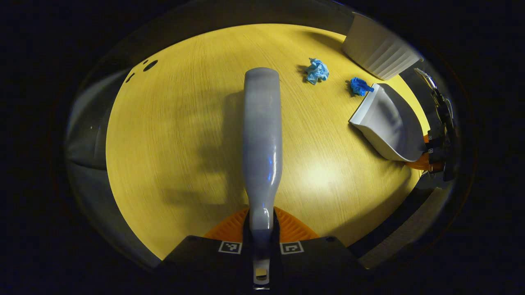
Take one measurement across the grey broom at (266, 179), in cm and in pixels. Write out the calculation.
Actual size ≈ 2.7 cm
Edge pixels: (244, 179), (280, 179)
Apparent size = 280 - 244 = 36 px
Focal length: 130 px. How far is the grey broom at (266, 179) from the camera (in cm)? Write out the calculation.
Depth = focal length * actual size / apparent size = 130 * 2.7 / 36 = 9.8 cm
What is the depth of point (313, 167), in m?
0.170
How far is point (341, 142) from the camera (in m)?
0.179
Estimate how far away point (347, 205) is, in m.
0.170
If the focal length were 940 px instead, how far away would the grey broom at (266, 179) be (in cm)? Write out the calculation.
Depth = focal length * actual size / apparent size = 940 * 2.7 / 36 = 70.5 cm
